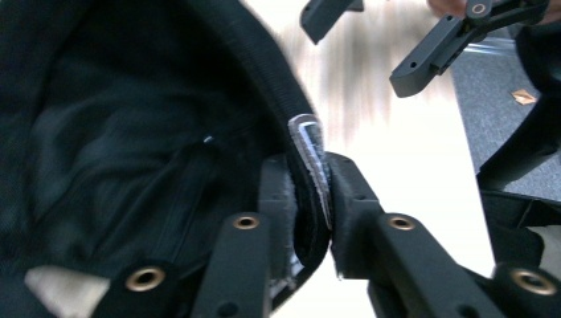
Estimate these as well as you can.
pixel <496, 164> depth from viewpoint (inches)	16.4
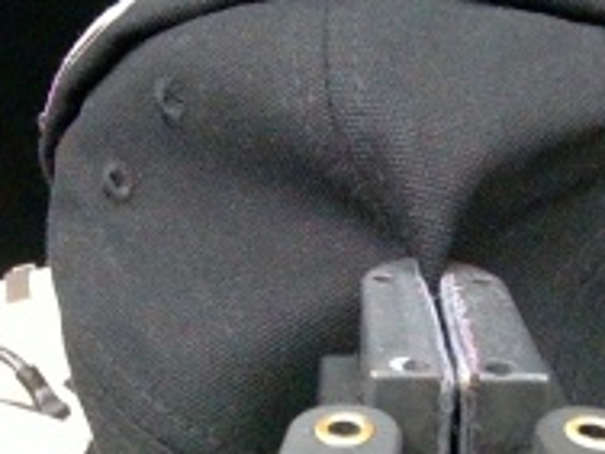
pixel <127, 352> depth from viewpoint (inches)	5.5
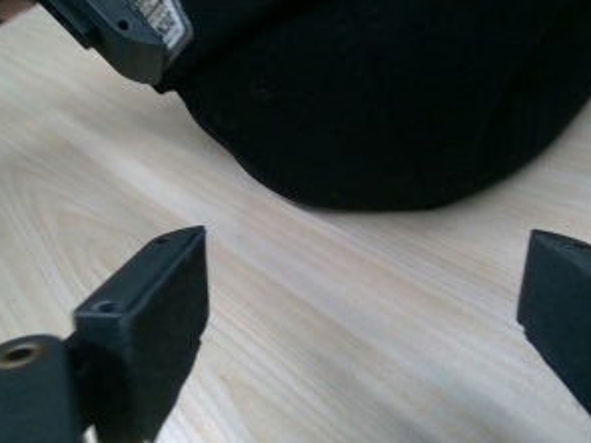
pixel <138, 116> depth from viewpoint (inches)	11.6
